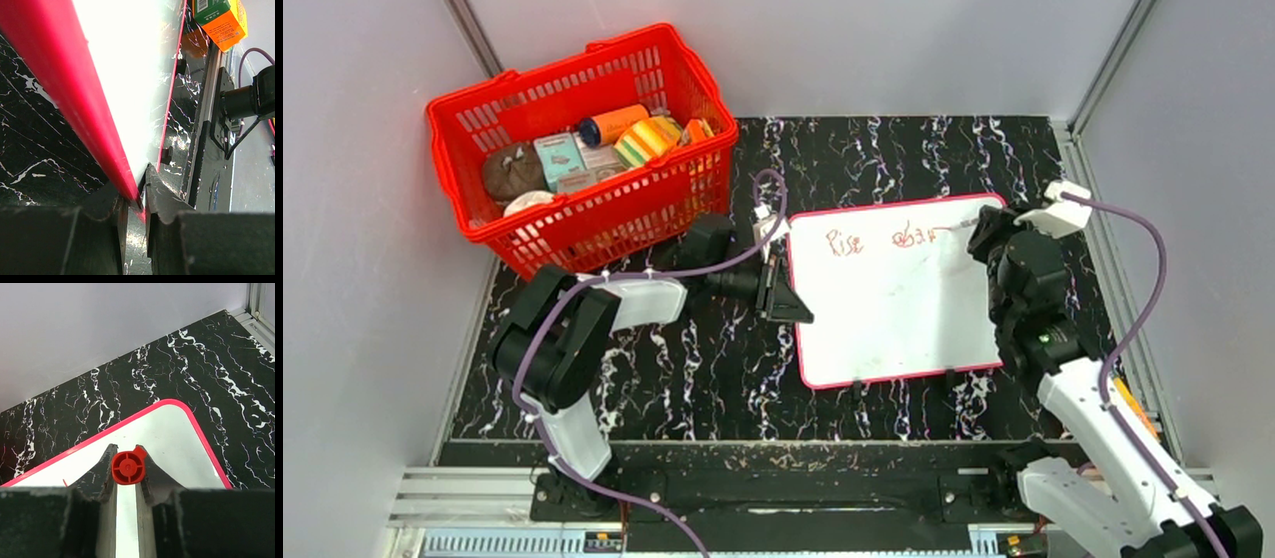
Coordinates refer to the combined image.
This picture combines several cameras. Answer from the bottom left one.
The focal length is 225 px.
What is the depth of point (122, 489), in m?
0.246
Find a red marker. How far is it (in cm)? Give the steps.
Position in the image: (128, 467)
Edge pixels: (127, 484), (129, 451)
Span in pixels = √((129 − 127)² + (484 − 451)²) = 33 px
True span ≈ 1.4 cm
Distance from the camera = focal length × true span / span in pixels = 225 × 1.4 / 33 = 9.5 cm
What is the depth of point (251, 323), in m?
0.533
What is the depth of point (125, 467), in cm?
9.7
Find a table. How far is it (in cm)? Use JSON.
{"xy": [220, 358], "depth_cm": 48.7}
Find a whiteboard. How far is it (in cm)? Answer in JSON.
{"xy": [186, 432], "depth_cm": 22.8}
